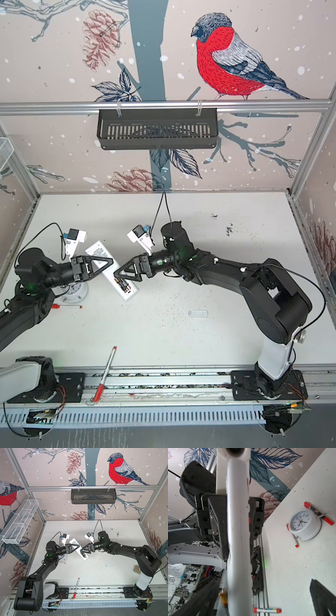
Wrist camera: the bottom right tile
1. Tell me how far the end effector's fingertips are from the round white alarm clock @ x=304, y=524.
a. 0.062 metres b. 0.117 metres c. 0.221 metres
c
